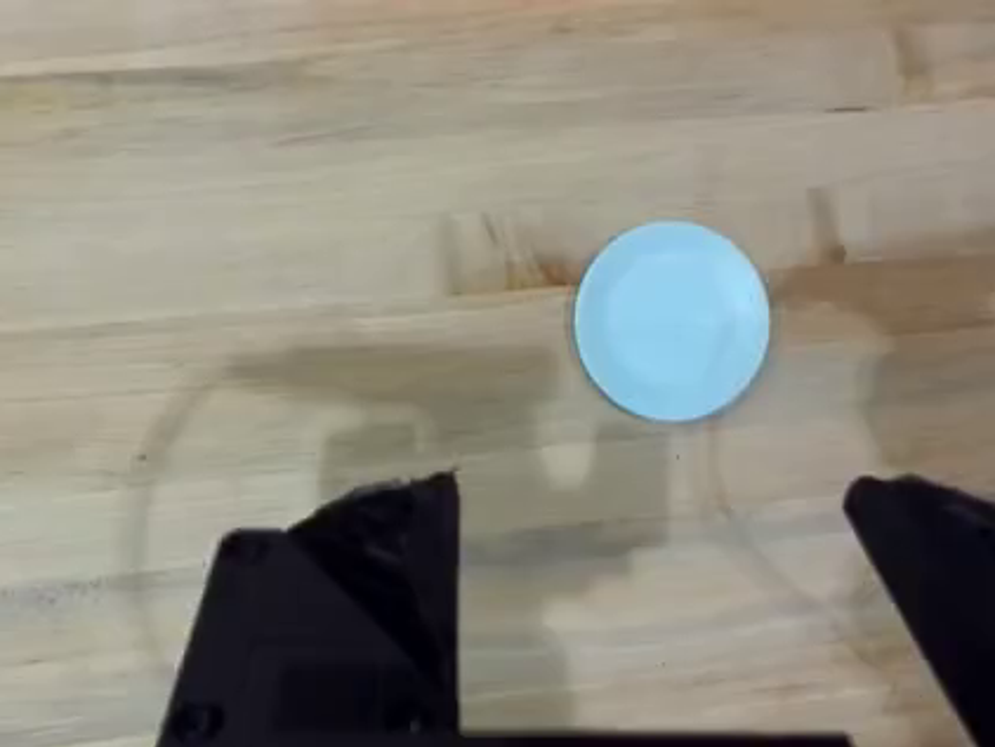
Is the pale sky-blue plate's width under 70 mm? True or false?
False

